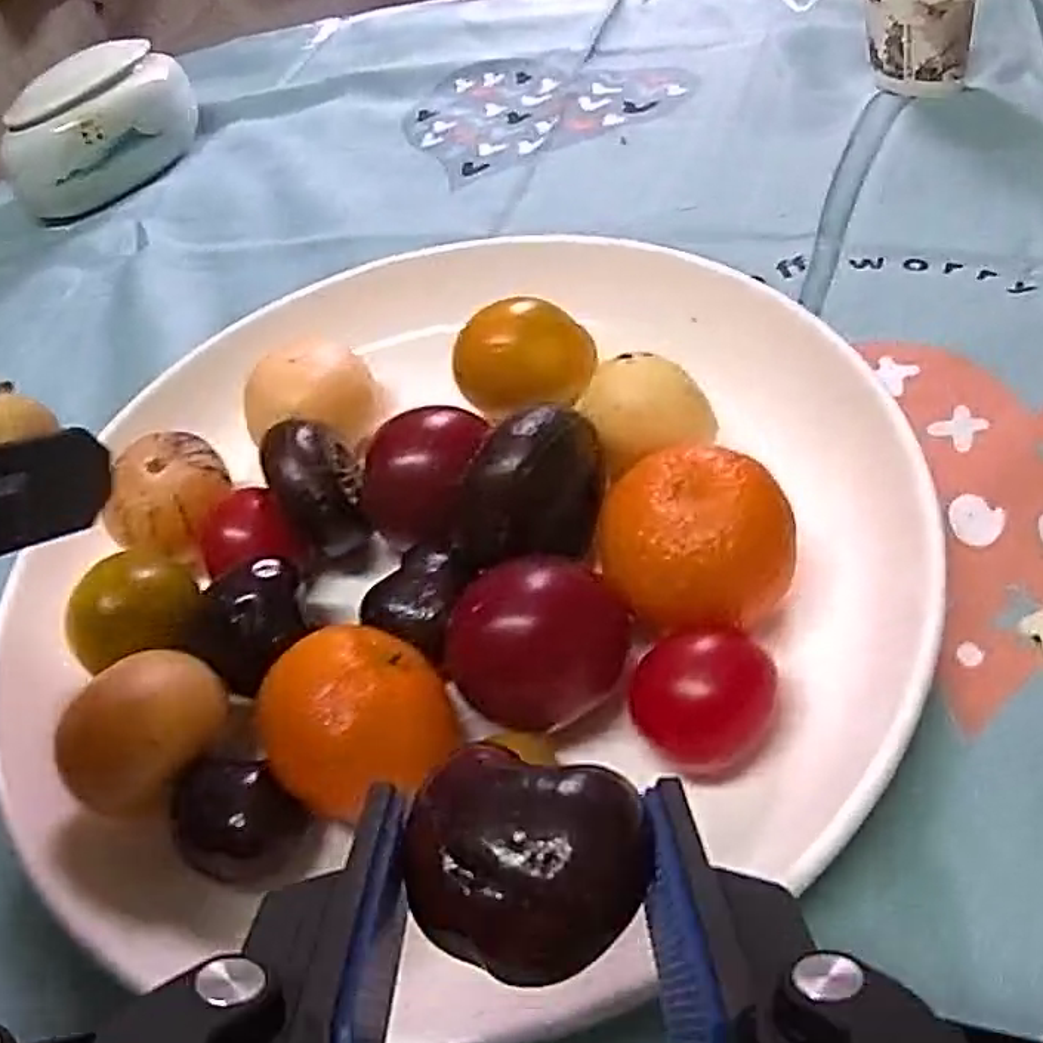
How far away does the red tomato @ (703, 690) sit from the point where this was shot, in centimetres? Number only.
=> 18.4
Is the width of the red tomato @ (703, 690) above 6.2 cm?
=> No
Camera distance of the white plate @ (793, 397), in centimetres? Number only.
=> 24.4
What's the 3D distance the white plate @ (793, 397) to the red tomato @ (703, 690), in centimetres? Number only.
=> 10.2
